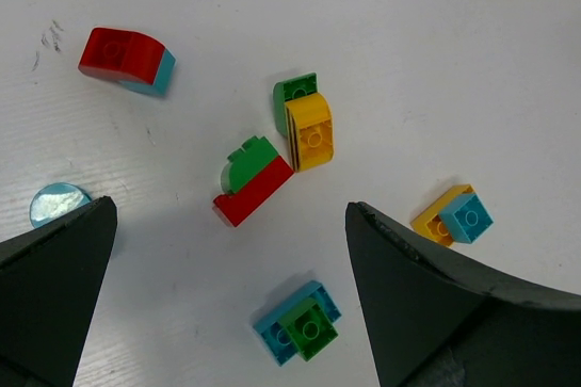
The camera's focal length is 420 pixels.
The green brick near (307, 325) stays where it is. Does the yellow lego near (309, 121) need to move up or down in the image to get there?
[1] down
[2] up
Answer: [1] down
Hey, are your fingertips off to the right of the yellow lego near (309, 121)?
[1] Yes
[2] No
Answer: [2] No
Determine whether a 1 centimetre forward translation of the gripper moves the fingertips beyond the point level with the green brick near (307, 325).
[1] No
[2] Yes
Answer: [1] No
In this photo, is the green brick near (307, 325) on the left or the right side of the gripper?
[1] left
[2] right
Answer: [2] right
